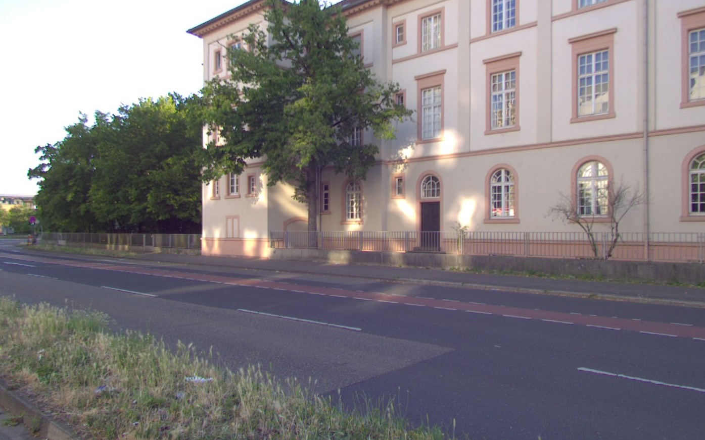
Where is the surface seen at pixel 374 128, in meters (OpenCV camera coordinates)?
(0.93, -3.88, 21.96)

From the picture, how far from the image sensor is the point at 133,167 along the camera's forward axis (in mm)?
33646

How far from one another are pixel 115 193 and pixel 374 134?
22.8m

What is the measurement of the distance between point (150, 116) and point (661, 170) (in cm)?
2999

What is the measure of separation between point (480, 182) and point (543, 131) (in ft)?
10.7

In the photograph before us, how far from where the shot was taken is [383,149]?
25.3 m

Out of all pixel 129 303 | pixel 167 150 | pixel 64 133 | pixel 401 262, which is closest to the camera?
pixel 129 303

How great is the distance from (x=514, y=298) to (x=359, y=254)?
961 centimetres

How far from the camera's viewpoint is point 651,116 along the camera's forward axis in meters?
18.1

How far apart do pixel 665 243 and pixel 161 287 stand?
1646 cm

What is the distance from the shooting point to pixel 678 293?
41.1ft

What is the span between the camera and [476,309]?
391 inches

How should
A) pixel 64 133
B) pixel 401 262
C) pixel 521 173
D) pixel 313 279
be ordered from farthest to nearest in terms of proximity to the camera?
pixel 64 133
pixel 521 173
pixel 401 262
pixel 313 279

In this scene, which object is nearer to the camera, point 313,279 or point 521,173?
point 313,279

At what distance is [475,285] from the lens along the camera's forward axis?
14.6m

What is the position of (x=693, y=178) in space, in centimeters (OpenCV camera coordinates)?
(1154, -137, 1757)

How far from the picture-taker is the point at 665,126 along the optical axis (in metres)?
17.9

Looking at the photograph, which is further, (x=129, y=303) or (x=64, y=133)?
(x=64, y=133)

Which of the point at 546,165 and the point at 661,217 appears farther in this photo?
the point at 546,165

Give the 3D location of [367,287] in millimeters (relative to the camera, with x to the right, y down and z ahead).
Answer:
(420, 1927, 14864)

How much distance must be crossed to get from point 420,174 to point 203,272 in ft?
35.9

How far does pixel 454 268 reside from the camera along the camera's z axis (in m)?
18.3

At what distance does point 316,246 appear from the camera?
24.8 meters
